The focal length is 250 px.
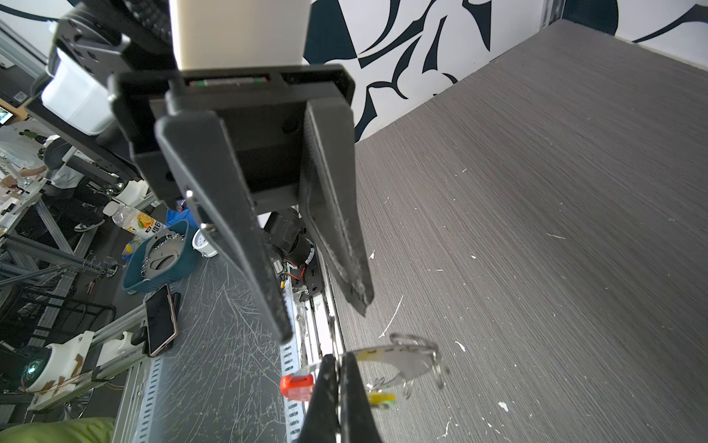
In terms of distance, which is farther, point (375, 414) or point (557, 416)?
point (375, 414)

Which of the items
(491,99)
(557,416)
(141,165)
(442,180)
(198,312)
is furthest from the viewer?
(198,312)

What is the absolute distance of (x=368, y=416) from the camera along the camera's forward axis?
2.45 inches

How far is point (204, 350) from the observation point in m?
0.558

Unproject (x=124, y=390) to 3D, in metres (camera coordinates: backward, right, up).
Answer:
(-0.621, -0.537, -0.393)

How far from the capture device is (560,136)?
447mm

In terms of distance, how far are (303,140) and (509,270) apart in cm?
39.8

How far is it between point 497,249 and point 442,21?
1.727 ft

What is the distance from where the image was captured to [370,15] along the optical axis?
1.800 feet

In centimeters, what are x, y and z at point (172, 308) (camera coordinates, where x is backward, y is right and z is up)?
(-64.7, -43.2, -20.6)

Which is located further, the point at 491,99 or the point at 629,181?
the point at 491,99

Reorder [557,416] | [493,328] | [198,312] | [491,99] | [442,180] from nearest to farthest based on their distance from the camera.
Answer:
1. [557,416]
2. [493,328]
3. [442,180]
4. [491,99]
5. [198,312]

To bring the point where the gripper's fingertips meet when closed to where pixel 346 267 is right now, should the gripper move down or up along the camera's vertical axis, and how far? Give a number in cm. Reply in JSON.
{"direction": "up", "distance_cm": 3.4}

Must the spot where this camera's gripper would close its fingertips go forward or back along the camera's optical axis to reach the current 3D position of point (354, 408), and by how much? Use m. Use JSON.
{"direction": "back", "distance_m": 0.030}

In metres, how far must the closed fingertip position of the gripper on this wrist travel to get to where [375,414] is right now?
0.353

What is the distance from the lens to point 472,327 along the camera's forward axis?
36.5 centimetres

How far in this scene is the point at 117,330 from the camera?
0.713 m

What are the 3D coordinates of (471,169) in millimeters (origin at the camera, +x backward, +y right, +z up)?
(-493, 268, 102)

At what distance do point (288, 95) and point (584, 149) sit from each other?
21.38 inches

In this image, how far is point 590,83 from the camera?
47.2 centimetres

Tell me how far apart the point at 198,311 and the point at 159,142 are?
659mm

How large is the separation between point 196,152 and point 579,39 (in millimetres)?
807

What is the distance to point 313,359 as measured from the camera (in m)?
0.445

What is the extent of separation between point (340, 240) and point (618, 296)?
426mm

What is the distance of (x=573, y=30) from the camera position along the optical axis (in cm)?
55.4

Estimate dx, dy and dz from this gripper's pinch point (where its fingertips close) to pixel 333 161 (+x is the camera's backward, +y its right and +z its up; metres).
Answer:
(-0.006, -0.001, 0.074)

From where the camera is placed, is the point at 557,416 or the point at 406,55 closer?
the point at 557,416
